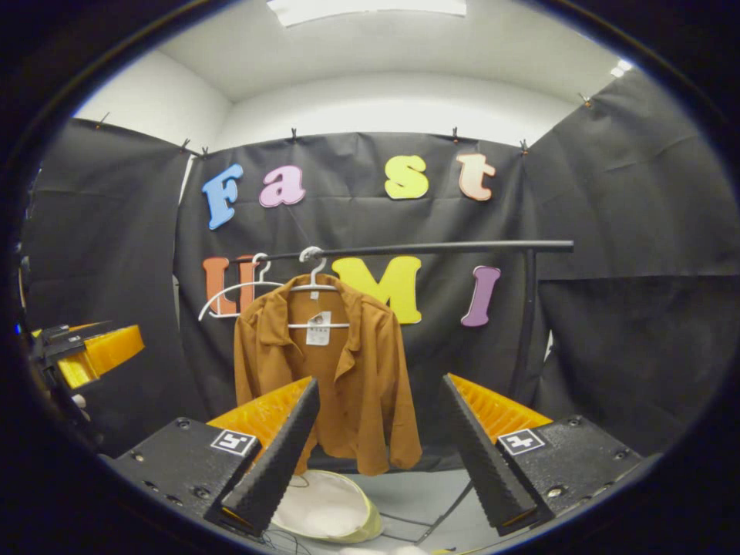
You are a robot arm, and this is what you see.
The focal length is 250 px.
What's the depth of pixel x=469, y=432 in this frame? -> I'd say 8.5 centimeters.
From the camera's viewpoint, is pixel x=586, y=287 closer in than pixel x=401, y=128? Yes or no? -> Yes
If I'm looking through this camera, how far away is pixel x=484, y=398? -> I'd estimate 10.8 centimeters.
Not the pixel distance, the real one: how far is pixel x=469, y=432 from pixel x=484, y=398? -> Roughly 2.9 centimeters.
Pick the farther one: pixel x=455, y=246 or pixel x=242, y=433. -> Pixel x=455, y=246, by depth.
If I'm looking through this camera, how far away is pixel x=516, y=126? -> I'd estimate 113.9 centimeters.
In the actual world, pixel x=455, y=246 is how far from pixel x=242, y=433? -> Just about 35.5 centimeters.
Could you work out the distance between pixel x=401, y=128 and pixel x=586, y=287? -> Straight line: 126.2 centimeters.
